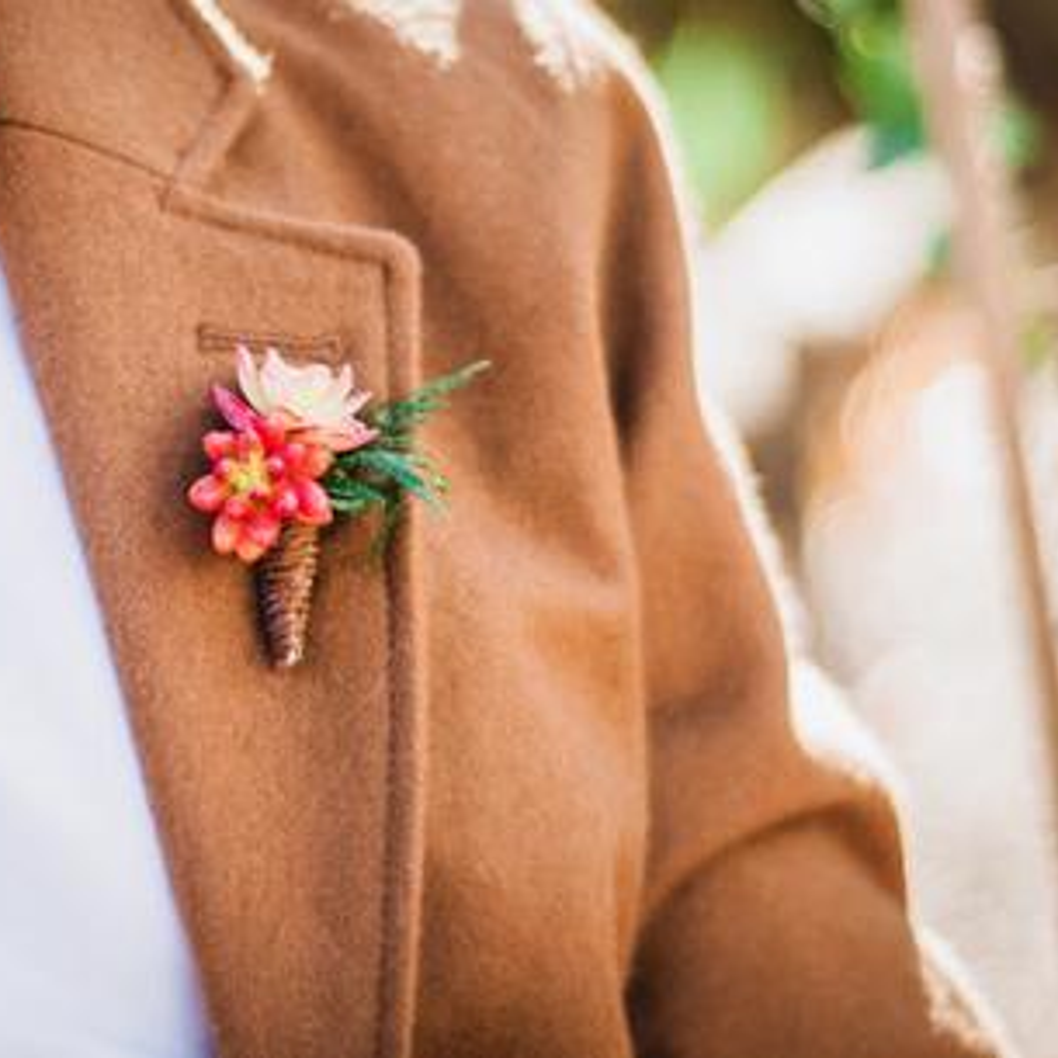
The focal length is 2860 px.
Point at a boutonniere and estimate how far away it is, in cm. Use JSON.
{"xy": [310, 476], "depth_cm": 52.8}
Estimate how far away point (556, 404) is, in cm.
58.1
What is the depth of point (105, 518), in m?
0.527
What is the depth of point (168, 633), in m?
0.526
